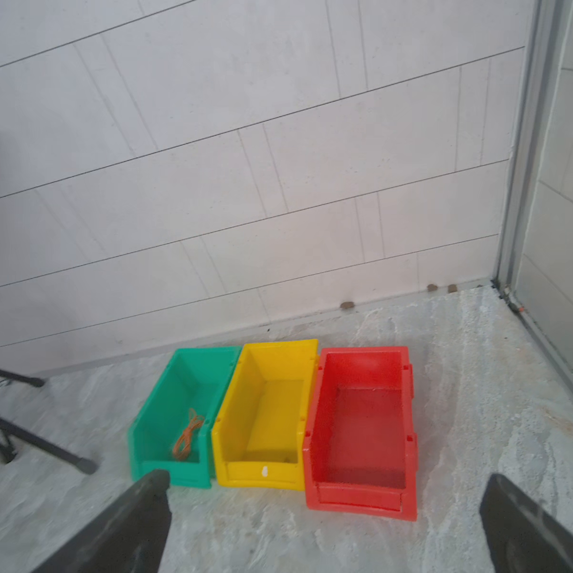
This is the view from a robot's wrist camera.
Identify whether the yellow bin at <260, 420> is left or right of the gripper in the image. left
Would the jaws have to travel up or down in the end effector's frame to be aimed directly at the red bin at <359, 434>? down
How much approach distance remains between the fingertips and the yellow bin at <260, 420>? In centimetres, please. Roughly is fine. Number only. 30
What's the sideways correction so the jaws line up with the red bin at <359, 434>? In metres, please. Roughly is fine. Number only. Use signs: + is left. -0.05
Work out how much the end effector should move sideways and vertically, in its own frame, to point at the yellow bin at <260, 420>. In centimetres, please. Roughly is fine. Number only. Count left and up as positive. [10, -28]
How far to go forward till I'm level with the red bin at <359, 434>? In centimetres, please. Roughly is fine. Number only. 26
